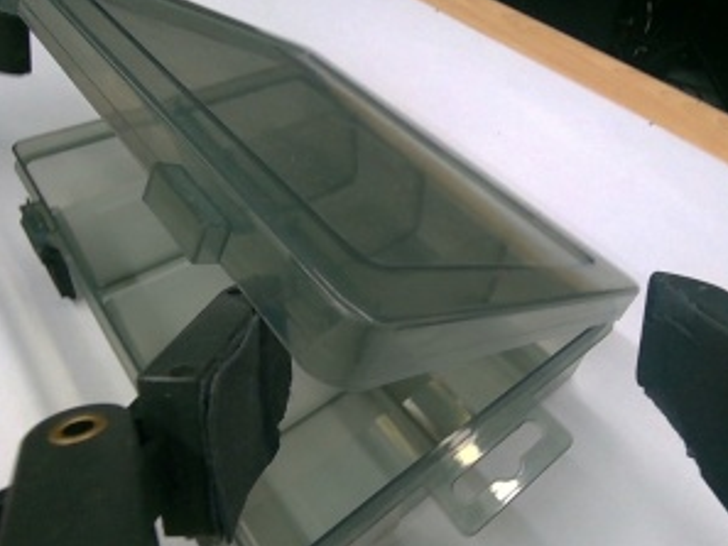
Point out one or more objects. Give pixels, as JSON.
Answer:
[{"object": "raised lid", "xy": [366, 241]}]

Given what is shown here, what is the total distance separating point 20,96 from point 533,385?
0.324 metres

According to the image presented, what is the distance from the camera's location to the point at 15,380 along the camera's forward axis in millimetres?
196

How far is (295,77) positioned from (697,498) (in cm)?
22.4

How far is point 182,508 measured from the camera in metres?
0.069

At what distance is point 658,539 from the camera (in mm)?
156

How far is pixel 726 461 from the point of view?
0.233ft

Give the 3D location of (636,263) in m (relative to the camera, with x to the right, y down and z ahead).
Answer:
(0.127, -0.005, 0.236)

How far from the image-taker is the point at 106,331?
162 millimetres

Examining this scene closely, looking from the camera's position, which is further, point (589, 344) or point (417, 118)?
point (417, 118)

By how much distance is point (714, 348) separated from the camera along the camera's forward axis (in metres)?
0.073

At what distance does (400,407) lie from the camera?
0.185m

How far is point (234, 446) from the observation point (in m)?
0.073

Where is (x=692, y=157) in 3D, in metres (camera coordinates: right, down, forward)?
(0.192, -0.067, 0.292)

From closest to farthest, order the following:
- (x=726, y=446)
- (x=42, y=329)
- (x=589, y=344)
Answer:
(x=726, y=446)
(x=589, y=344)
(x=42, y=329)

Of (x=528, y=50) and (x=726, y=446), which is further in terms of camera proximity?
(x=528, y=50)

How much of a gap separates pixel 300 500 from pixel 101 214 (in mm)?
124

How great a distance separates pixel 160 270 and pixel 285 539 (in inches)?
4.66
